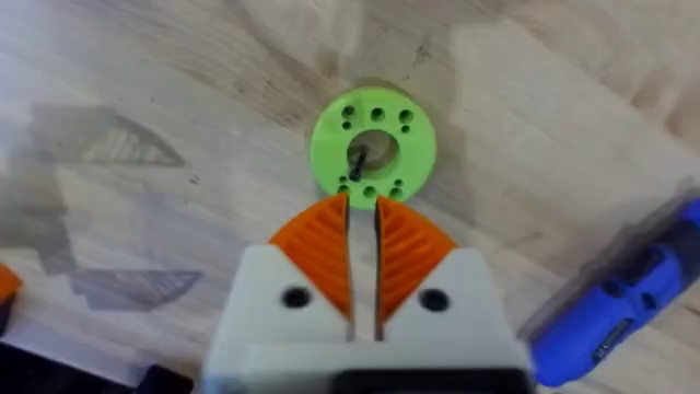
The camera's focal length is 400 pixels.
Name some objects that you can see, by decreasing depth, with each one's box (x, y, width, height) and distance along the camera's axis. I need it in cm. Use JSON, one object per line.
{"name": "blue power tool", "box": [532, 199, 168, 188], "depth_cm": 32.2}
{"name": "black screw", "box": [348, 146, 21, 36], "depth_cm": 28.2}
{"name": "green round disc", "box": [311, 88, 125, 121], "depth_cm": 26.7}
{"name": "black screw", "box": [281, 287, 31, 22], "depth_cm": 11.4}

